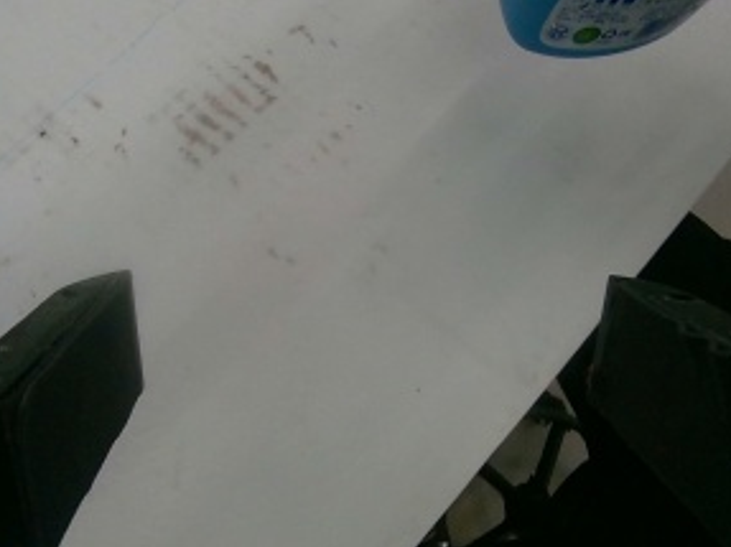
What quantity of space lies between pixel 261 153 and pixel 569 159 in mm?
186

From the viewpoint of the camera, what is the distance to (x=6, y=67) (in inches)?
10.79

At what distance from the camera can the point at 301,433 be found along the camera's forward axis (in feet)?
0.950

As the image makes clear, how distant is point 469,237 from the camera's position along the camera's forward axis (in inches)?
12.84

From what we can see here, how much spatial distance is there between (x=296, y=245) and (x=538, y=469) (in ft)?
2.382

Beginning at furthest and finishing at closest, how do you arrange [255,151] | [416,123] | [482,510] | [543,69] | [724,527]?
1. [482,510]
2. [543,69]
3. [416,123]
4. [255,151]
5. [724,527]

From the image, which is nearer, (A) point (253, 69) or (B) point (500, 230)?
(A) point (253, 69)

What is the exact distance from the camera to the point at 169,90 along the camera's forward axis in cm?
29.4

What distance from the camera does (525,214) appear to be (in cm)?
33.6

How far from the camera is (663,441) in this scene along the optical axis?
82mm

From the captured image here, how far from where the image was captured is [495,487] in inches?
33.45

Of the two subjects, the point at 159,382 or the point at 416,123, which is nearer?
the point at 159,382

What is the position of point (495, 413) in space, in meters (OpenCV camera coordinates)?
(0.071, 0.078, 0.317)

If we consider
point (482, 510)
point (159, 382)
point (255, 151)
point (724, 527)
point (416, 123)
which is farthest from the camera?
point (482, 510)

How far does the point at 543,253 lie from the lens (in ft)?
1.103

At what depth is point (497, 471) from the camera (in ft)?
2.826

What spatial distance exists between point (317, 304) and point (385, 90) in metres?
0.132

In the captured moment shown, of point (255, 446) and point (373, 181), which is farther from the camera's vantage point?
point (373, 181)

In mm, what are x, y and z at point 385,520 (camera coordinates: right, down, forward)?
(10, 130, 295)

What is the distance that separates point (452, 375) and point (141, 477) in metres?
0.172

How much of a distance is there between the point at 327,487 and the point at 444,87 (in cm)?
23.7

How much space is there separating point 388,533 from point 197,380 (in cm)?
12.8

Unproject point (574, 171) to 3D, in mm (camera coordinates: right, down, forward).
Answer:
(125, -62, 347)
